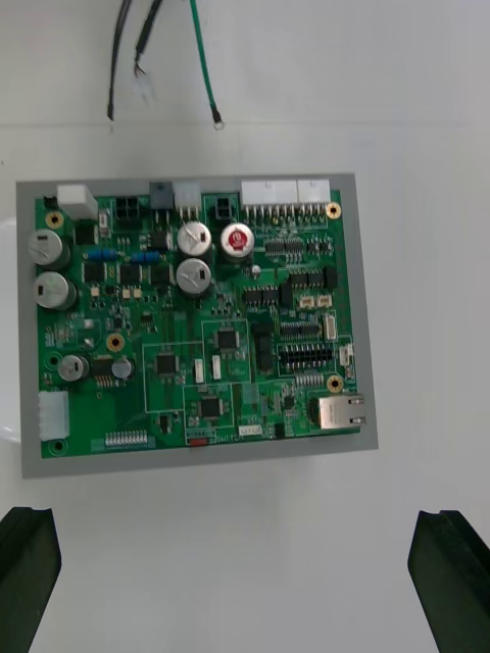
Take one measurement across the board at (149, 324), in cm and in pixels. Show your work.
Real span ≈ 17.1 cm
Edge pixels: (38, 328), (350, 317)
Span in the image = √((350 - 38)² + (328 - 317)²) = 312 px
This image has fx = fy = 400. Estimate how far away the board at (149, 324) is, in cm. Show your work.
Depth = focal length · real span / span in the image = 400 · 17.1 / 312 = 21.9 cm
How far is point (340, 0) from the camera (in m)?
0.414
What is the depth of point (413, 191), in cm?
39.7
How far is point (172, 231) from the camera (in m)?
0.219
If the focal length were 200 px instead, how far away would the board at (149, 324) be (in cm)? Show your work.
Depth = focal length · real span / span in the image = 200 · 17.1 / 312 = 11.0 cm
